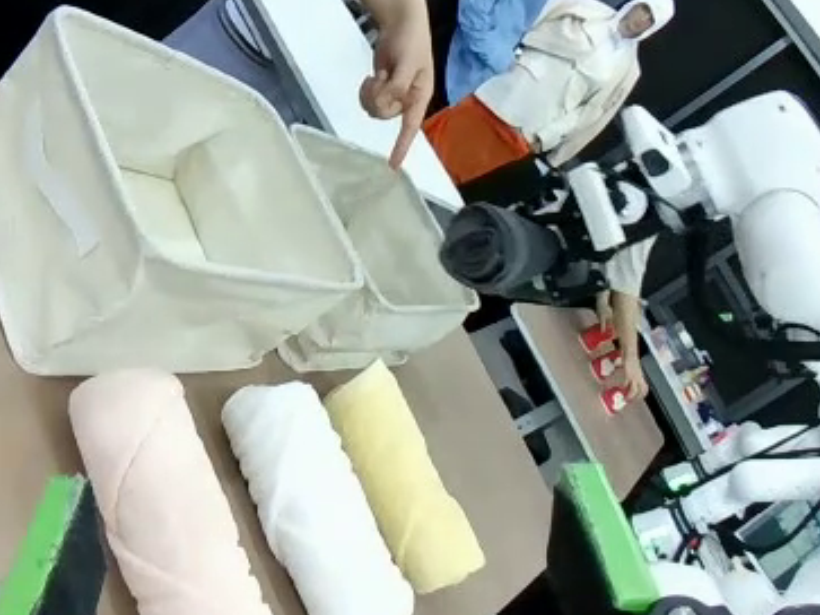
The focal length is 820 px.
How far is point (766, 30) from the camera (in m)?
3.656
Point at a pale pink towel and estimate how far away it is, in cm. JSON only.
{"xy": [172, 534], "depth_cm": 45.2}
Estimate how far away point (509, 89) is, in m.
2.937
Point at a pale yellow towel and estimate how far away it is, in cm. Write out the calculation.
Location: (430, 534)
Endpoints: (351, 381), (453, 585)
Span in pixels = sqrt((453 - 351)^2 + (585 - 381)^2) = 228 px
True span ≈ 20.8 cm
Distance = focal length * true span / span in pixels = 820 * 20.8 / 228 = 74.8 cm
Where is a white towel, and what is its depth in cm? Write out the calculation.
Location: (319, 523)
Endpoints: (267, 538), (362, 492)
Span in pixels = sqrt((362 - 267)^2 + (538 - 492)^2) = 106 px
True span ≈ 8.0 cm
Distance = focal length * true span / span in pixels = 820 * 8.0 / 106 = 61.9 cm
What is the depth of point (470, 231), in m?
0.750
